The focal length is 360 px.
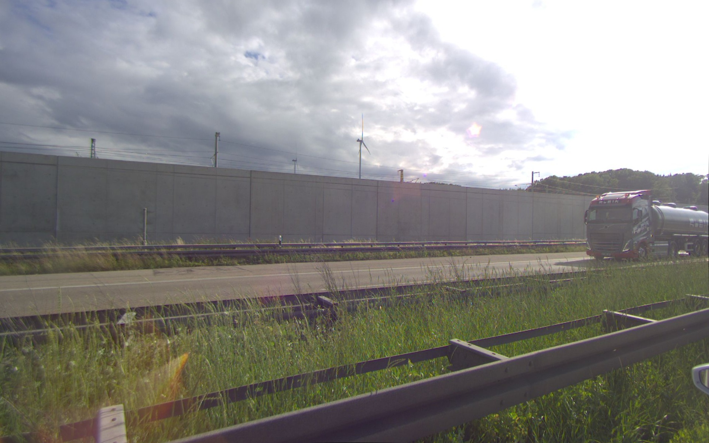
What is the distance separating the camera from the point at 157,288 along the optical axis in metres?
9.07

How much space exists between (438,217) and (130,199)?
23.3m

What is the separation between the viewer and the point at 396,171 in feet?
241

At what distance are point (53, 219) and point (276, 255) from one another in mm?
11838

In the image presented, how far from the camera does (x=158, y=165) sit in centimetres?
2139

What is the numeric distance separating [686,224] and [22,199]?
129ft

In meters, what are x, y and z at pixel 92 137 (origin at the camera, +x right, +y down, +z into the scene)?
(-34.24, -10.80, 47.03)

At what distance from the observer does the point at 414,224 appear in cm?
3104

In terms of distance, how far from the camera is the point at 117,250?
50.5 ft

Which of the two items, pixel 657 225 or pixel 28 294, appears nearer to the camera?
pixel 28 294

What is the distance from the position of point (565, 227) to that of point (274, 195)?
35.0 meters

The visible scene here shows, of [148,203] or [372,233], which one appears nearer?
[148,203]

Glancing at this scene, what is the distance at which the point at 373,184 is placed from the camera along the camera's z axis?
2892 centimetres

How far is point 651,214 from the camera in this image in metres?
21.3

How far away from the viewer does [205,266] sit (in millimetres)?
14817

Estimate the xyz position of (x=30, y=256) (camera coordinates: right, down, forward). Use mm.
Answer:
(-12547, 1192, 13965)

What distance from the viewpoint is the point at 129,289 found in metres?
8.84

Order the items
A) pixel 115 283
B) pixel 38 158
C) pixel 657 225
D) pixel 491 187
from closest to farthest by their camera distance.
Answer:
pixel 115 283, pixel 38 158, pixel 657 225, pixel 491 187

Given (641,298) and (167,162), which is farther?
(167,162)

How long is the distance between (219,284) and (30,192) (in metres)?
15.8

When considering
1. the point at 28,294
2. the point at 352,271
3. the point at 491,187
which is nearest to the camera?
the point at 28,294

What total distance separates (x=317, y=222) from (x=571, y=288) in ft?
74.0

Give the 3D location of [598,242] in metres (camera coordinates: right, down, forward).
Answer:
(14.78, 1.09, 22.23)
